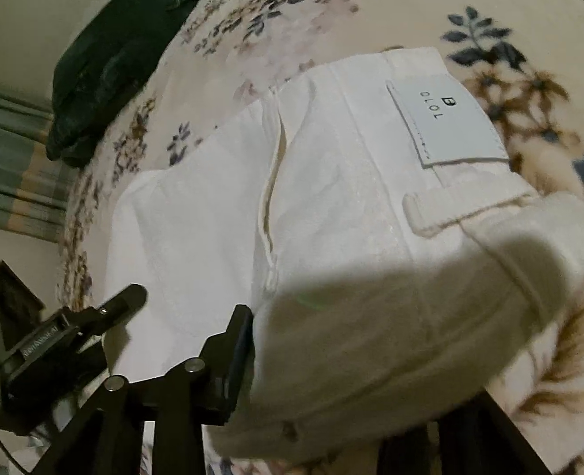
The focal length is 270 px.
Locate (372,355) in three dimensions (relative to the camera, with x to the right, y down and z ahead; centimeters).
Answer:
(2.7, 3.9, 8.1)

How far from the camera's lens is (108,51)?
0.511 meters

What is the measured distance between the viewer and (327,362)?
85 mm

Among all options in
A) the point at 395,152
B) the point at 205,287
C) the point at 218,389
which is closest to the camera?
the point at 218,389

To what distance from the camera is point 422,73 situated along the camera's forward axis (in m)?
0.107

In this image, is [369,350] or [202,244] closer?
[369,350]

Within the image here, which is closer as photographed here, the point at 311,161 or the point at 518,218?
the point at 518,218

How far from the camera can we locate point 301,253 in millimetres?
104

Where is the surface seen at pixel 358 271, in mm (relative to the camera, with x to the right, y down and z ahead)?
(23, 12, 92)

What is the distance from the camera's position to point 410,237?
0.290 ft

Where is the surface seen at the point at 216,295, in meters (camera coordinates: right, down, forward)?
(-0.047, 0.036, 0.162)

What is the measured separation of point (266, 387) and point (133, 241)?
0.186 m

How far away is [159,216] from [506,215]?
0.219m

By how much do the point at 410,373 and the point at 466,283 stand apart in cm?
3.5

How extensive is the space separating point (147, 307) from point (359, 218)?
0.179 metres

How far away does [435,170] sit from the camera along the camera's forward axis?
3.62 inches

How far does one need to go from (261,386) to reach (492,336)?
8.5 cm

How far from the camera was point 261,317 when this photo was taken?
102mm

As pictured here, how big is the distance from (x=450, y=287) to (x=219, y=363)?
0.261ft

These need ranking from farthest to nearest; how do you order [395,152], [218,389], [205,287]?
[205,287] > [395,152] > [218,389]

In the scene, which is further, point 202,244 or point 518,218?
point 202,244

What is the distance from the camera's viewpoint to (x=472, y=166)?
0.284 feet

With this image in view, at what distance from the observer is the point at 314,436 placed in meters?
0.078
